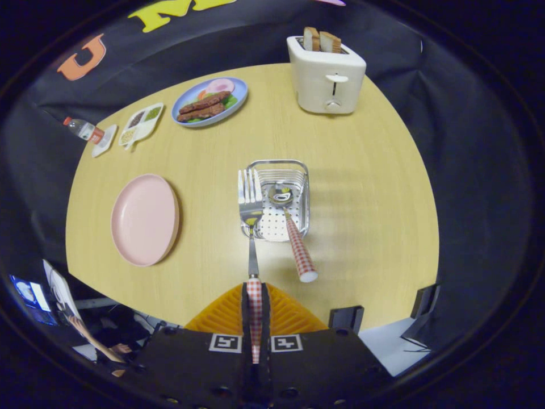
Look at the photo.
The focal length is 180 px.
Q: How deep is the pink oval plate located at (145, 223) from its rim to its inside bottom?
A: approximately 0.02 m
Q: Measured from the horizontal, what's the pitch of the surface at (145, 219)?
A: approximately 2°
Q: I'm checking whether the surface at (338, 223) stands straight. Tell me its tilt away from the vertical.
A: approximately 90°
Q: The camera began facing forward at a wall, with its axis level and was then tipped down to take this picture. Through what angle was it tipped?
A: approximately 76°
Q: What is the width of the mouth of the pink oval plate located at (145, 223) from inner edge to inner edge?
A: approximately 0.20 m
